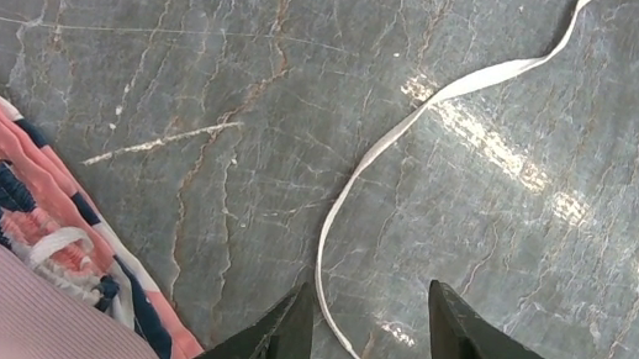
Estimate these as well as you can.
L/R of the pink garment @ x=32, y=331 w.r.t. gripper: Left
